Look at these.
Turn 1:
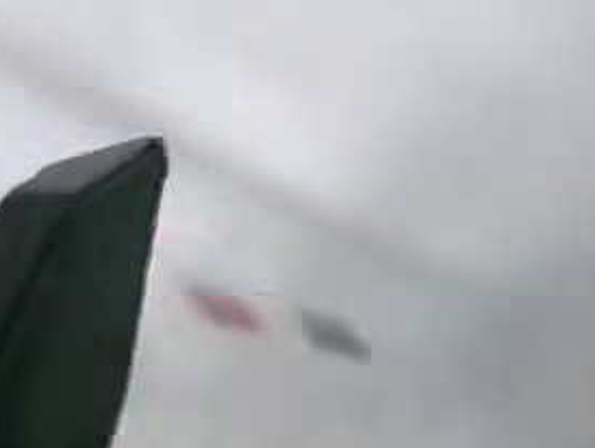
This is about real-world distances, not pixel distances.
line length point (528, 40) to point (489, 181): 4 centimetres.
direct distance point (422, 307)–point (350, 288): 2 centimetres.
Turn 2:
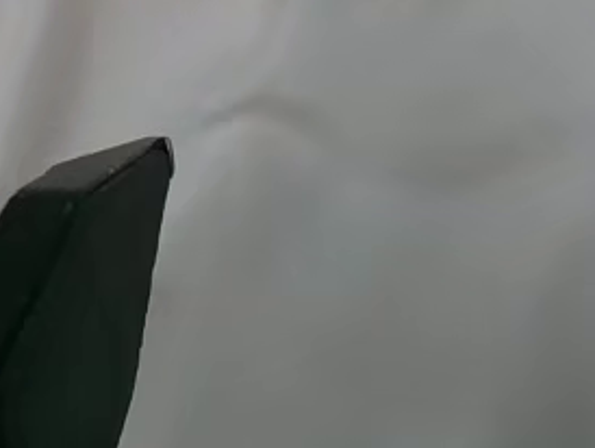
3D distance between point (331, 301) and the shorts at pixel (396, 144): 4 centimetres.
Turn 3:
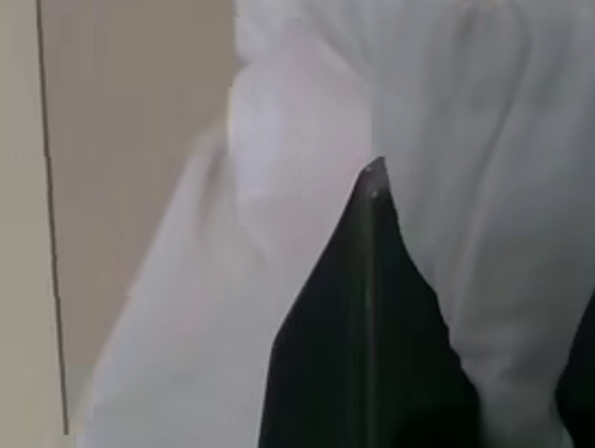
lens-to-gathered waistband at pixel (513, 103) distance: 6 centimetres.
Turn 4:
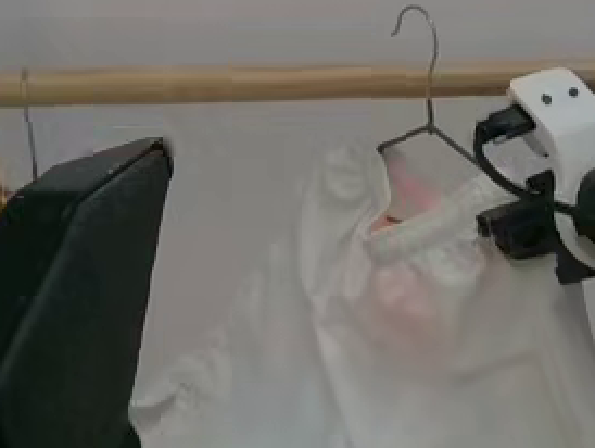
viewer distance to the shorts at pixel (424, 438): 62 centimetres.
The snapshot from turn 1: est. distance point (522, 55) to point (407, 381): 9 centimetres.
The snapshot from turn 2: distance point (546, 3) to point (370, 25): 4 centimetres.
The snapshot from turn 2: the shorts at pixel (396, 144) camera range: 20 centimetres.
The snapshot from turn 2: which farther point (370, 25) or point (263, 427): Point (370, 25).
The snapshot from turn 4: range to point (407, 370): 63 centimetres.
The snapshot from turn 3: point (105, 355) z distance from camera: 27 centimetres.
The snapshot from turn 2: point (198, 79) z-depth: 20 centimetres.
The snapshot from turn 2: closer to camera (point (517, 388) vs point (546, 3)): Point (517, 388).
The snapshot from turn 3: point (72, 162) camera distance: 30 centimetres.
